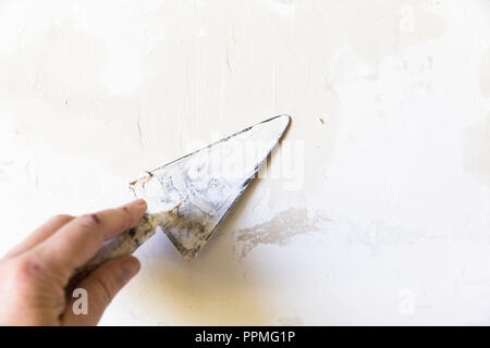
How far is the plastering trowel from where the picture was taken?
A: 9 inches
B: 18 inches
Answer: B
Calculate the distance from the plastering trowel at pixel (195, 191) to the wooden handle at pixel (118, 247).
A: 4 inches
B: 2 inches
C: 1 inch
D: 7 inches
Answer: A
